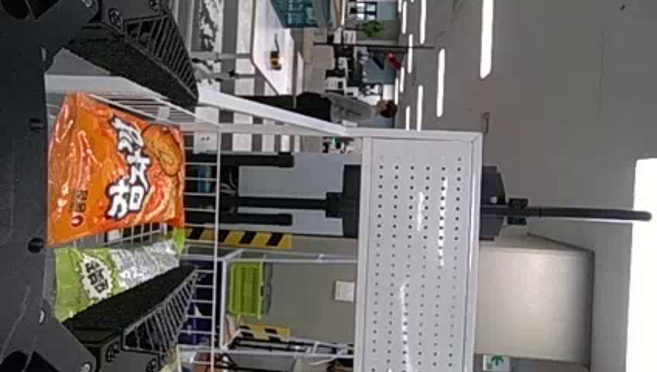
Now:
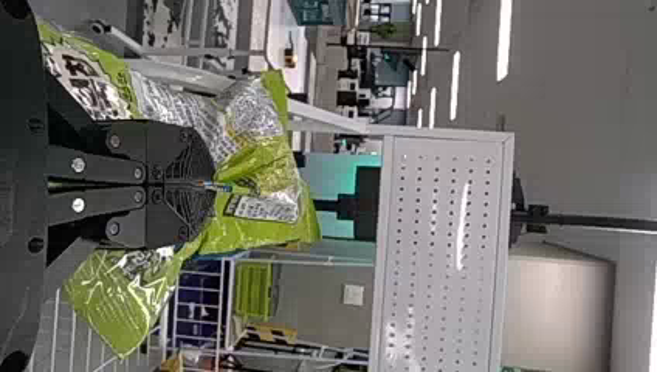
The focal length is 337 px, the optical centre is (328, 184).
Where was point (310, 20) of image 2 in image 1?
[295, 23]
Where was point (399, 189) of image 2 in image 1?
[378, 188]
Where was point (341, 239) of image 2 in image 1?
[331, 236]
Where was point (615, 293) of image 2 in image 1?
[595, 281]
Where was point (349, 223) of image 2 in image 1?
[338, 221]
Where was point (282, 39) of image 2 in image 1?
[268, 42]
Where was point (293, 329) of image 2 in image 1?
[287, 326]
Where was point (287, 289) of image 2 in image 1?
[279, 287]
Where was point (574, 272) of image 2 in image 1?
[555, 261]
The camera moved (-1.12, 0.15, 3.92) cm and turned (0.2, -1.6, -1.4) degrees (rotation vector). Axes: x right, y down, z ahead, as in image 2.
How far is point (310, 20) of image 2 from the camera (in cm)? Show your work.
Match in image 1: (295, 23)
Lens distortion: small
With the camera's turn undone = (295, 23) rotated by (-0.2, 1.6, 1.4) degrees = (308, 24)
Shift in y = 24 - 20 = 4 px, too small to triangulate
Depth ~ 178.0 cm
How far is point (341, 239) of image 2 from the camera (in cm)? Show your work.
Match in image 1: (331, 236)
Lens distortion: small
With the camera's turn undone = (331, 236) rotated by (-0.2, 1.6, 1.4) degrees = (339, 237)
Shift in x = 339 - 341 = -2 px, too small to triangulate
Depth ~ 224.2 cm
